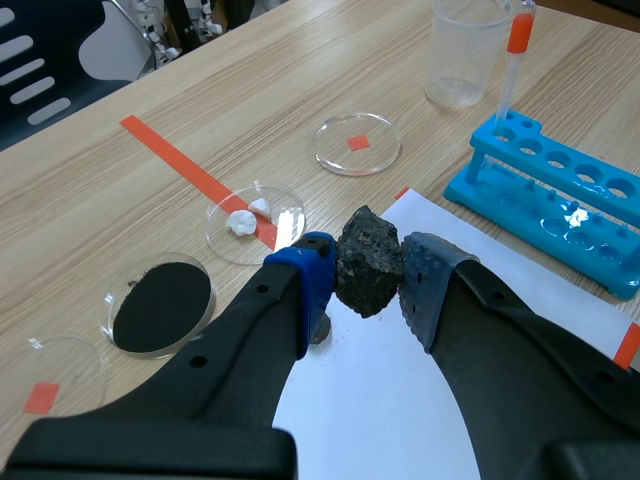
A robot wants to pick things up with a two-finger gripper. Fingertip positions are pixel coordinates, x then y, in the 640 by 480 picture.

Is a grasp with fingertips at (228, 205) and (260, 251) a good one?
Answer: Yes

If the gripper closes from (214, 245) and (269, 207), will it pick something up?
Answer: No

